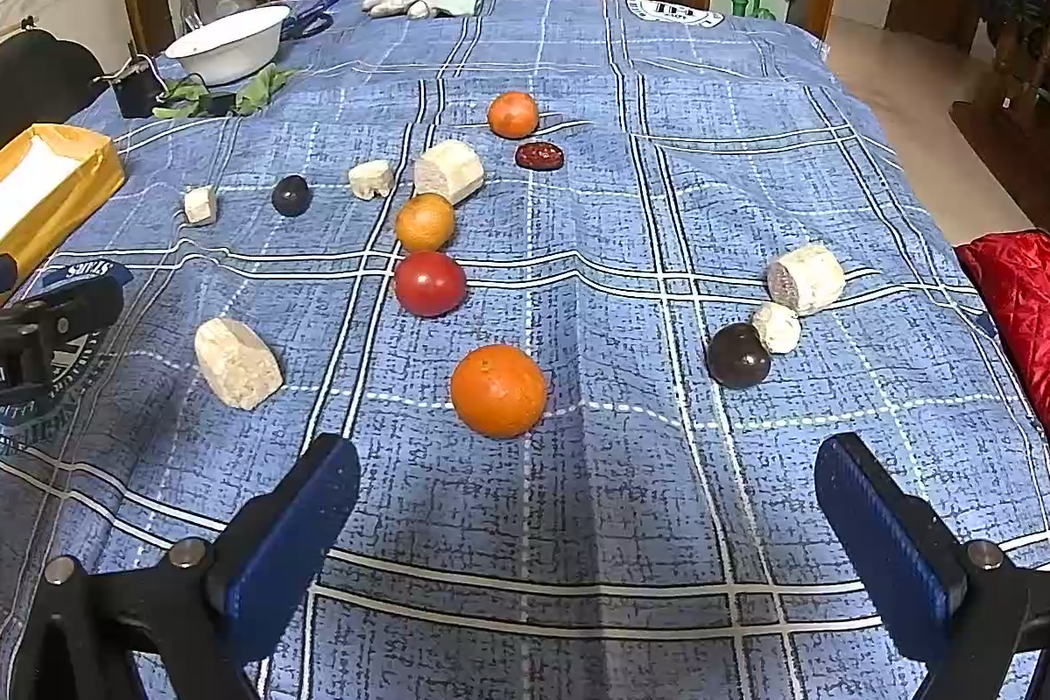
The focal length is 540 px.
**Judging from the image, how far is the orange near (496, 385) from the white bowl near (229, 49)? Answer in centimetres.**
48.9

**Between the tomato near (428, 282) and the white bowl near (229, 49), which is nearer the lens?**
tomato

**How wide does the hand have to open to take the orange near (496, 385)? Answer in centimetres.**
3.5

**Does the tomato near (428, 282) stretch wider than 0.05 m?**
No.

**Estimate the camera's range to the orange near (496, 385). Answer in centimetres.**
18.6

